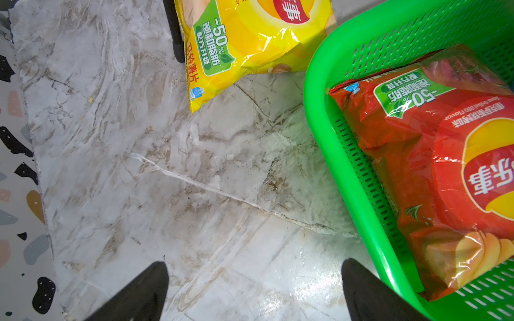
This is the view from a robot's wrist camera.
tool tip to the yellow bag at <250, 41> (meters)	0.19
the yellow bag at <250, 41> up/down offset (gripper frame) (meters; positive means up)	0.11
